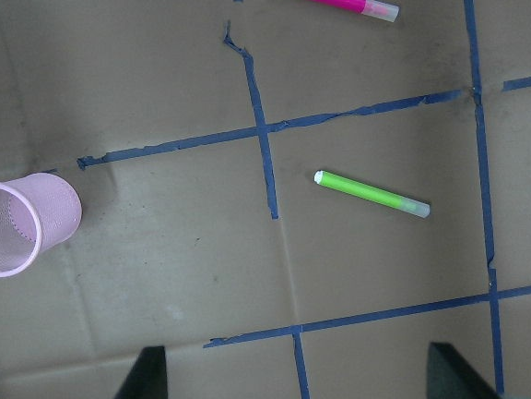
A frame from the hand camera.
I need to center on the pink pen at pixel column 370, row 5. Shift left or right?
right

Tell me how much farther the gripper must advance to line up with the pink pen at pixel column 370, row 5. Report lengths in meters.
0.299

